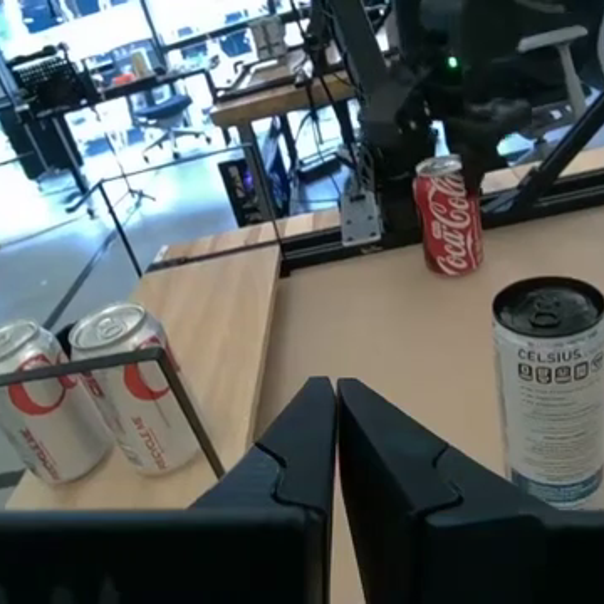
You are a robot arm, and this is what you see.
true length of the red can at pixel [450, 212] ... 13 cm.
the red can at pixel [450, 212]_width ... 6 cm.
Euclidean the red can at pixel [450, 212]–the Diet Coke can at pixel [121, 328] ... 37 cm.
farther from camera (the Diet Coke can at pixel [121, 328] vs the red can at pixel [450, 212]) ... The red can.
